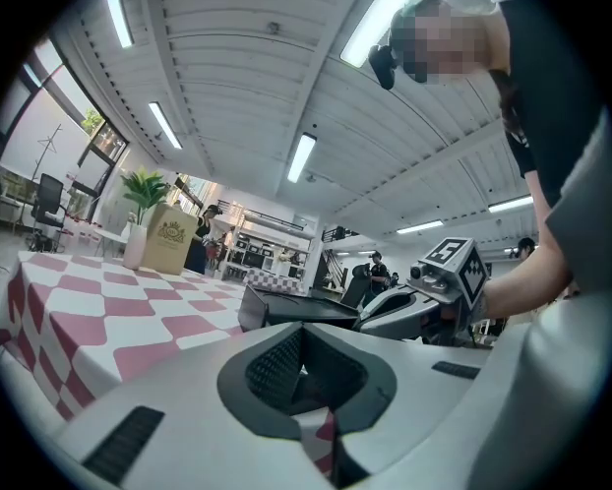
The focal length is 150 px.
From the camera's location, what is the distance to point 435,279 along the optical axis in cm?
15.7

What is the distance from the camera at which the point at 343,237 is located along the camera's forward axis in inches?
204.74

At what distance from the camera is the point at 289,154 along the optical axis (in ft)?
8.00

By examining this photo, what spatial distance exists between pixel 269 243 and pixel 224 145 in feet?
7.98

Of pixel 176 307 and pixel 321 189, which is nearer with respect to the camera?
pixel 176 307

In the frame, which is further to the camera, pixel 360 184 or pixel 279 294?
pixel 360 184

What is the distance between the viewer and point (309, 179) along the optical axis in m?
2.64

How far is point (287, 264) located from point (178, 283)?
1929mm

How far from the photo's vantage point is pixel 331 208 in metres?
4.24

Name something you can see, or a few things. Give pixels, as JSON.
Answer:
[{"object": "box", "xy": [295, 308]}]

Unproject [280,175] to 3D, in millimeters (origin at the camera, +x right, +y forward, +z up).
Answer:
(-527, 2928, 1460)

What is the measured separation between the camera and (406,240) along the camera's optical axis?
467.1cm

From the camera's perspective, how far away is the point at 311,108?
1.55 meters

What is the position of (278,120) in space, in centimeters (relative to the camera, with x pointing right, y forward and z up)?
(-40.6, 181.8, 186.4)

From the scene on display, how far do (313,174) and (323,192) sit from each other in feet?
2.24

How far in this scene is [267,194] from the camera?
4.12 metres

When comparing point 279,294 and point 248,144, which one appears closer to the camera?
point 279,294

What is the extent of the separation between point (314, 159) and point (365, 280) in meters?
2.29
